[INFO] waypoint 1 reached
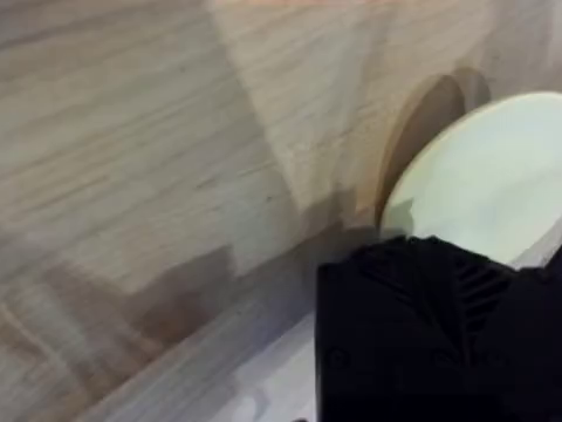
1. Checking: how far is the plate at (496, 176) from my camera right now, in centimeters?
18.9 centimetres
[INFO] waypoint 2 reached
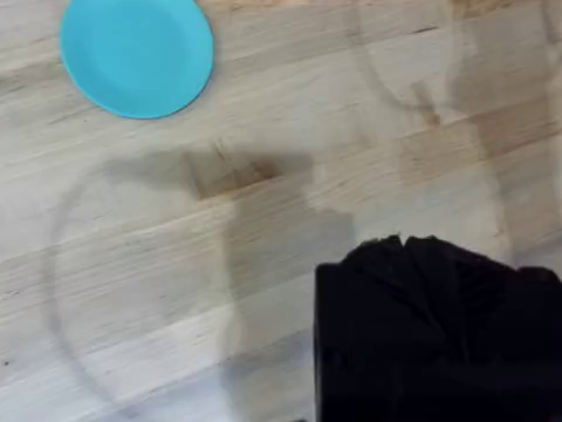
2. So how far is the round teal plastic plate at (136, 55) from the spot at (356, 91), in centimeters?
18.9 centimetres
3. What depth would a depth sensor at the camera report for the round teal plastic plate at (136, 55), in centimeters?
35.1 centimetres
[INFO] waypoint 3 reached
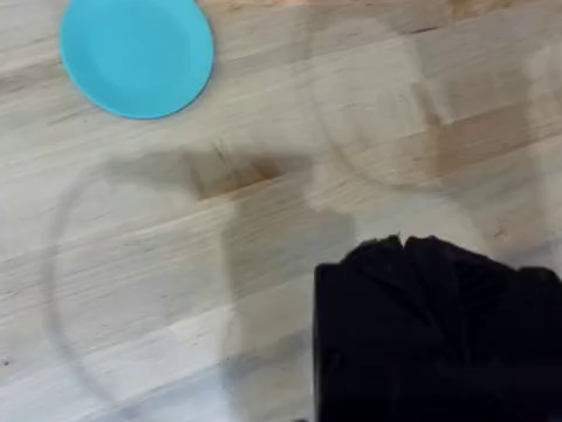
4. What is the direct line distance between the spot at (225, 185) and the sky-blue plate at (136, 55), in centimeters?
12.5 centimetres
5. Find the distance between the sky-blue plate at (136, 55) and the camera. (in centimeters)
35.1 centimetres
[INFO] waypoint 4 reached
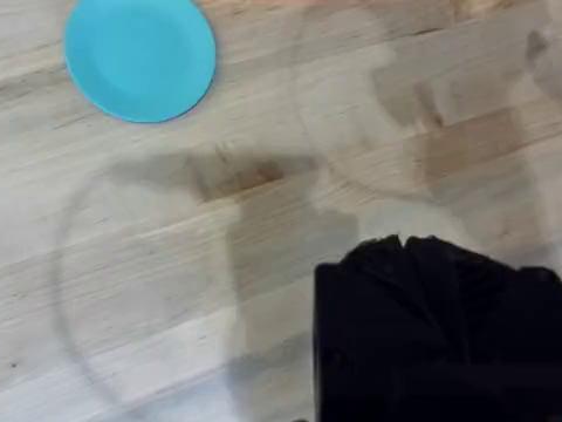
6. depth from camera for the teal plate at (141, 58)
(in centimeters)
35.4 centimetres
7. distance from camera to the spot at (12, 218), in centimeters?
34.4 centimetres
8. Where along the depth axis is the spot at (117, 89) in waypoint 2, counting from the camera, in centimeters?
34.8 centimetres
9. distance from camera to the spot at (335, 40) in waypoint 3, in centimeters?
38.3 centimetres
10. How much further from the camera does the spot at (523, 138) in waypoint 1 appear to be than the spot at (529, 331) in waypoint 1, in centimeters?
5.1 centimetres
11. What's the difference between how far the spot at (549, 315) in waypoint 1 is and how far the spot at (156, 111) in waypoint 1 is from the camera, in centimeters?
3.1 centimetres
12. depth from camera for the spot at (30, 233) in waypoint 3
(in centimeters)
34.4 centimetres
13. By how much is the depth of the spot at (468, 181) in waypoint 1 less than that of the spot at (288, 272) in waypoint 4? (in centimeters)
19.4 centimetres
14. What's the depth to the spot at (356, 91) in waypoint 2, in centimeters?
38.7 centimetres
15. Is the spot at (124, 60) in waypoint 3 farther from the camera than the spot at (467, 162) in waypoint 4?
no
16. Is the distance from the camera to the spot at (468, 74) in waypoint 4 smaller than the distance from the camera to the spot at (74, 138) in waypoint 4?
no
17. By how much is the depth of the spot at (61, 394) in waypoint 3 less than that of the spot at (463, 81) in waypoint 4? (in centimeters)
5.6 centimetres
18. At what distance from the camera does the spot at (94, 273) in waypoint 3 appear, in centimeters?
35.2 centimetres
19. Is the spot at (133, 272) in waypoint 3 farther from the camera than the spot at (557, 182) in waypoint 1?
yes
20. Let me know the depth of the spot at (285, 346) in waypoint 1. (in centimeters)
17.8 centimetres
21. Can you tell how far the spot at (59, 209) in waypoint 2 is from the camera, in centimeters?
34.7 centimetres
